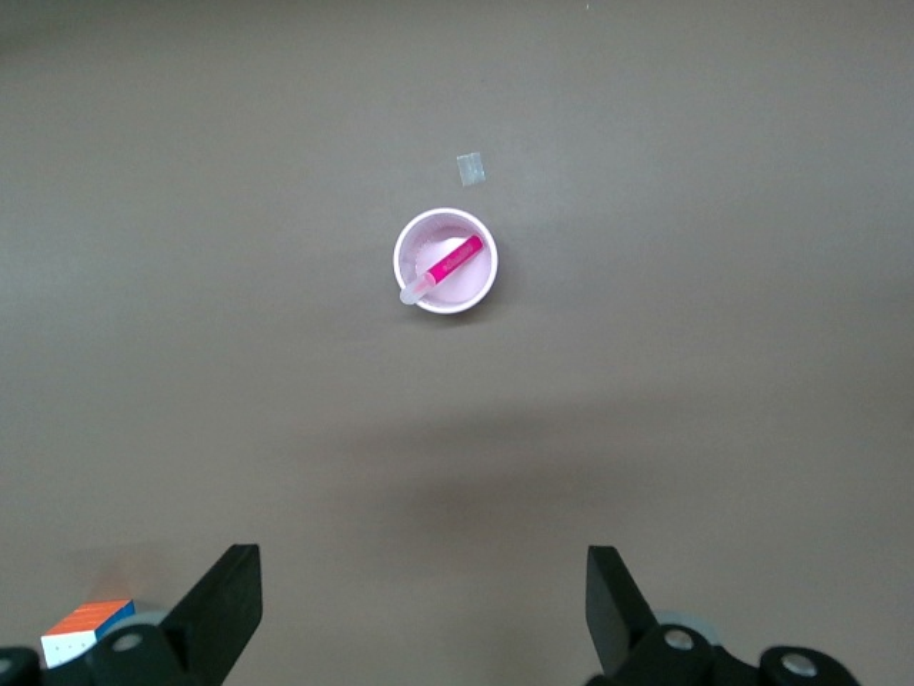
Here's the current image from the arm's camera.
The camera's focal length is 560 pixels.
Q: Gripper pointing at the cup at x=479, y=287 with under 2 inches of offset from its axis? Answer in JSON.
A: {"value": false}
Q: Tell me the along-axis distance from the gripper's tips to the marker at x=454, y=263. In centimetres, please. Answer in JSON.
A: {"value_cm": 36.2}
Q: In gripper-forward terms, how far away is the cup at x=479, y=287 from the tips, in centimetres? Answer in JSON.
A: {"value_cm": 38.8}
